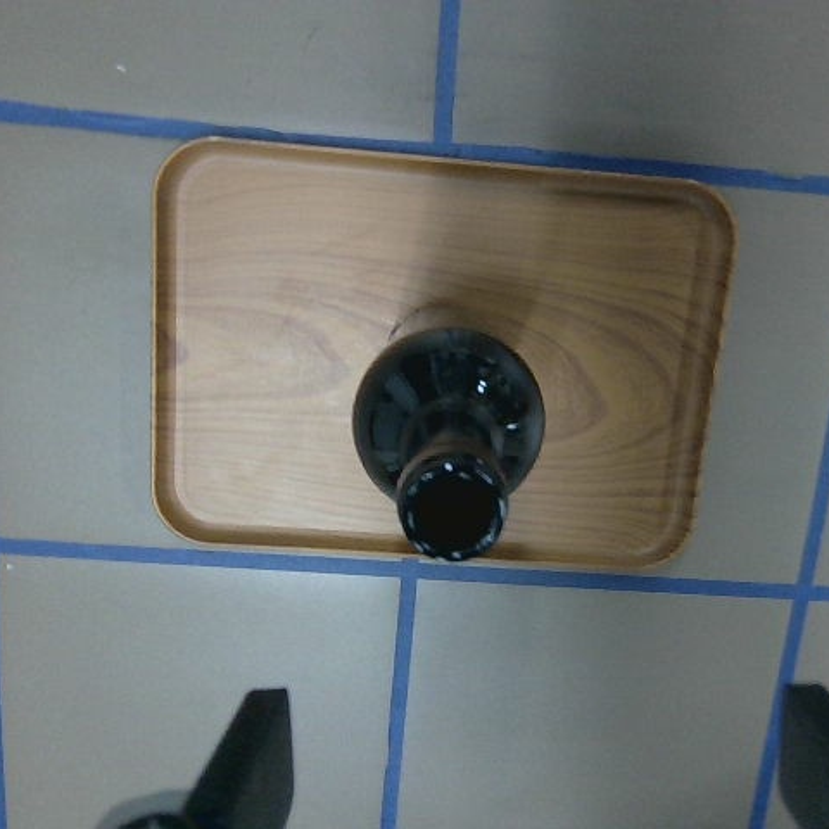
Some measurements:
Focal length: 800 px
I'm the arm. In my wrist camera, how far is the tray at x=296, y=251 above or below where I'm pointing? Round it. Spell it out. Up by twelve centimetres
Is the tray at x=296, y=251 on the gripper's right or left side? Left
How far does the camera sit from the tray at x=296, y=251? Round it. Spell it out. Forty-three centimetres
